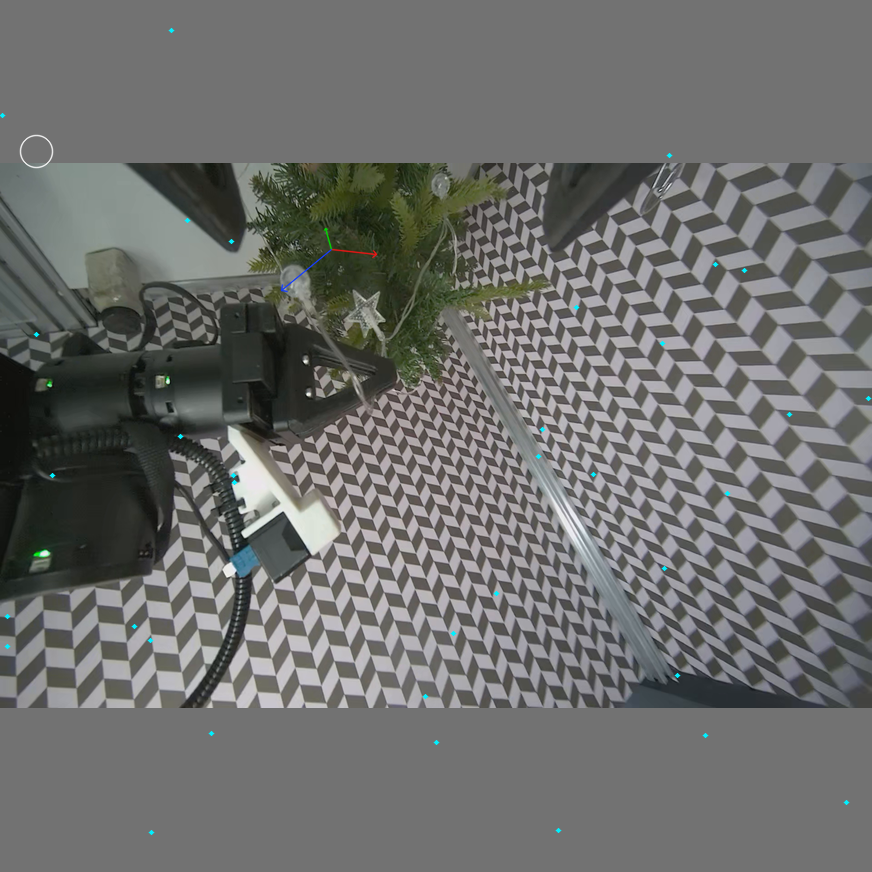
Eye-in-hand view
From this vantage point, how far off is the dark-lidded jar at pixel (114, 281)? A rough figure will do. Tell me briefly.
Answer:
The camera is 40 centimetres from the dark-lidded jar at pixel (114, 281).
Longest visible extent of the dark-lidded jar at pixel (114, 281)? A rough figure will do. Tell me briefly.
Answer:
close to 11 centimetres
